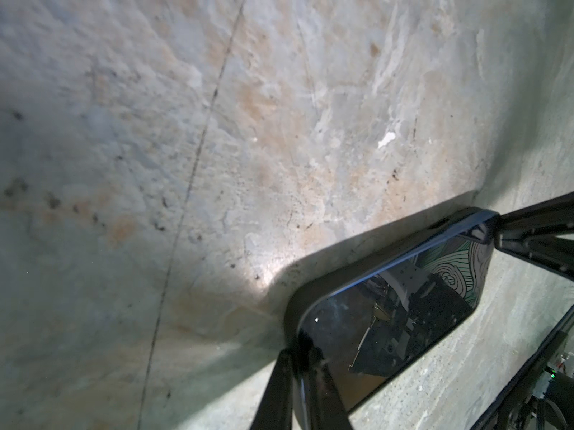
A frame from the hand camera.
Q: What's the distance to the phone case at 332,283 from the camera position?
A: 9.7 cm
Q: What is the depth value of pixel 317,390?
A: 6.9 cm
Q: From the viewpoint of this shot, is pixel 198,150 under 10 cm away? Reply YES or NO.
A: YES
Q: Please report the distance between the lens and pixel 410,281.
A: 11.6 cm
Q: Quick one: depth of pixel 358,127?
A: 9.8 cm
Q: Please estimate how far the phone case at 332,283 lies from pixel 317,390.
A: 3.7 cm
